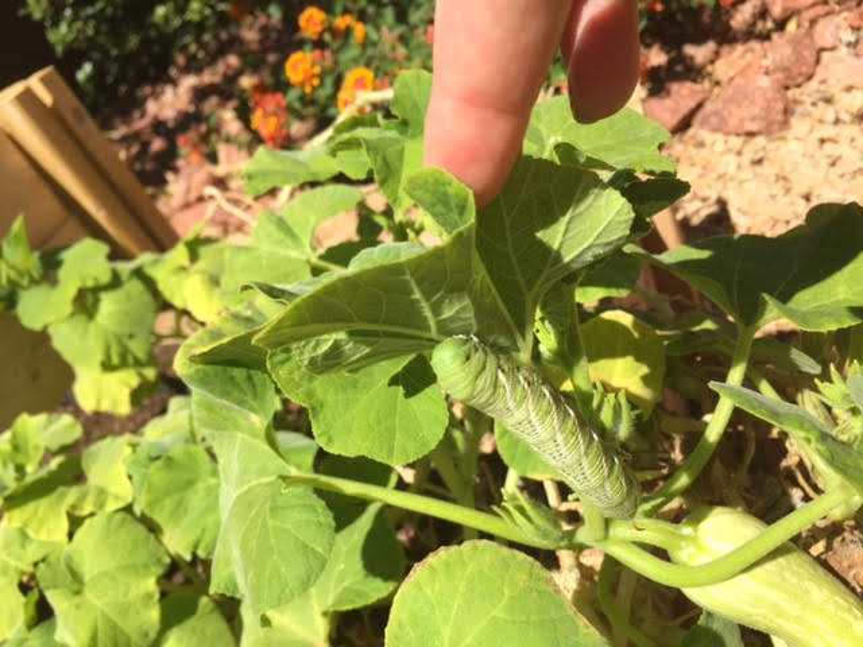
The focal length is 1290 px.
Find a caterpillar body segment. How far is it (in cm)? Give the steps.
Position in the image: (540, 421)
Edge pixels: (442, 343), (637, 504)
Size in the image = sqrt((637 - 442)^2 + (504 - 343)^2) = 253 px
Real size ≈ 5.5 cm
Distance = focal length * real size / size in the image = 1290 * 5.5 / 253 = 28.0 cm
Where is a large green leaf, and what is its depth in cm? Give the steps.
Position in the image: (395, 309)
Edge pixels: (255, 339), (492, 290)
Size in the image = sqrt((492 - 255)^2 + (339 - 290)^2) = 242 px
Real size ≈ 5.2 cm
Distance = focal length * real size / size in the image = 1290 * 5.2 / 242 = 27.7 cm
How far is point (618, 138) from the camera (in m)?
0.39
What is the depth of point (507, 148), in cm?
29.7
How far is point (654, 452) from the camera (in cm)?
40.0
